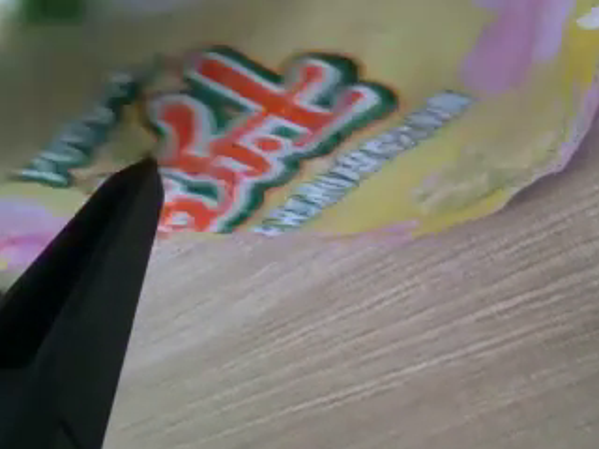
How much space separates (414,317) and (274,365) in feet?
0.285

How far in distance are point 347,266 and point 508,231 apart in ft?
0.248

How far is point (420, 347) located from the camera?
0.267 meters

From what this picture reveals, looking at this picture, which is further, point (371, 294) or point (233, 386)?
point (233, 386)

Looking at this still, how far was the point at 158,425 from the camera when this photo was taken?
0.376 m

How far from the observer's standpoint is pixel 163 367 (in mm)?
360

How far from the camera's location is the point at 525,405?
9.74 inches

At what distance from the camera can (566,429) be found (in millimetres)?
241

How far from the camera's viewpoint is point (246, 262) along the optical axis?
30.8 centimetres

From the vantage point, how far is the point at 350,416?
29.8 centimetres

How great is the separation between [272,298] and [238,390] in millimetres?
63

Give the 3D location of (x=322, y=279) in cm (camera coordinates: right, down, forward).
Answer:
(1.1, 2.6, 28.6)

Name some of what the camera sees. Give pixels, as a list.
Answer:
- pouch [277,79]

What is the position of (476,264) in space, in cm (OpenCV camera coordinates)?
(7.2, 1.6, 24.3)

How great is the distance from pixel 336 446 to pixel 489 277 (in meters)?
0.126

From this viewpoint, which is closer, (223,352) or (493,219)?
(493,219)

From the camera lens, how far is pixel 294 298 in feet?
0.975
